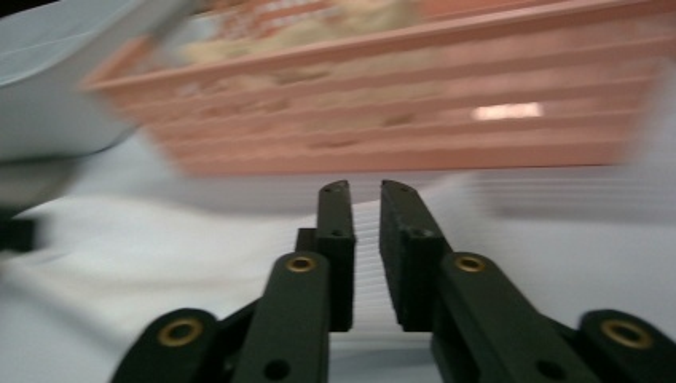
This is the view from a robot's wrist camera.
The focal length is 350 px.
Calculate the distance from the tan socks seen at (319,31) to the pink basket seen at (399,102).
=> About 15.1 cm.
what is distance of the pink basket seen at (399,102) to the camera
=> About 16.0 cm from the camera.
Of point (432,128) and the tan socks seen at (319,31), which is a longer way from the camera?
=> It's the tan socks seen at (319,31).
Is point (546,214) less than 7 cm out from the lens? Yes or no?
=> No.
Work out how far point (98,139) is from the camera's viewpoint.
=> It's 30.0 cm away.
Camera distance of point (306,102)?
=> Depth: 17.1 cm.
